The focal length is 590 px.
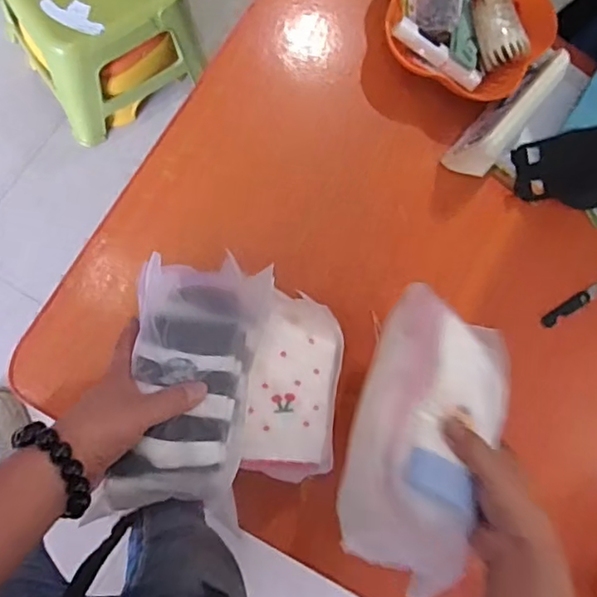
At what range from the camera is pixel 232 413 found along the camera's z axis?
1.505 ft

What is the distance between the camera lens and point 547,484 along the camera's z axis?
2.238ft

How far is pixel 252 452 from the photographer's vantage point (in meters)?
0.514

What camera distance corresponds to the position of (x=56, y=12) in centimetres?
87.9

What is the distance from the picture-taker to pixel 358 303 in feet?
2.076

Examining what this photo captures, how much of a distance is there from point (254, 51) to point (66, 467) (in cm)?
44.6

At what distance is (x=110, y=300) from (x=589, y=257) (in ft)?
1.748

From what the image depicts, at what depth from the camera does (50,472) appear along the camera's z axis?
391mm

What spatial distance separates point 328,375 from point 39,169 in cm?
90.2

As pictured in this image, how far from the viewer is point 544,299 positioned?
0.682m

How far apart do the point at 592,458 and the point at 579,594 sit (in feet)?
0.462

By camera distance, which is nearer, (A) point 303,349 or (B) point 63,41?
(A) point 303,349

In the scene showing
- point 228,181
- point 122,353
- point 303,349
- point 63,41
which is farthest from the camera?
point 63,41

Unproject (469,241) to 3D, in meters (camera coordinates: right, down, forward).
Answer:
(0.191, -0.065, 0.659)

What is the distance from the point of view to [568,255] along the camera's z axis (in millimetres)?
682

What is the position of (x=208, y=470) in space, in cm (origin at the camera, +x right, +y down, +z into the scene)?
(-6.8, 12.9, 45.6)

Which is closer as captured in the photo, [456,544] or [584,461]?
[456,544]

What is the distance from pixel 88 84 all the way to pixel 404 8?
0.597 metres

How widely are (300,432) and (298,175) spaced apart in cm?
25.9

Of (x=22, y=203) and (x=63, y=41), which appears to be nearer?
(x=63, y=41)

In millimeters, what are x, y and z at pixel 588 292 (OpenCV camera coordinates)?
(333, -8, 685)

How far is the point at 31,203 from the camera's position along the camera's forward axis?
117.8 centimetres

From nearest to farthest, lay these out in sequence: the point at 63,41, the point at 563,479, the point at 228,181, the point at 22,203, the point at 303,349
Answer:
the point at 303,349 → the point at 228,181 → the point at 563,479 → the point at 63,41 → the point at 22,203
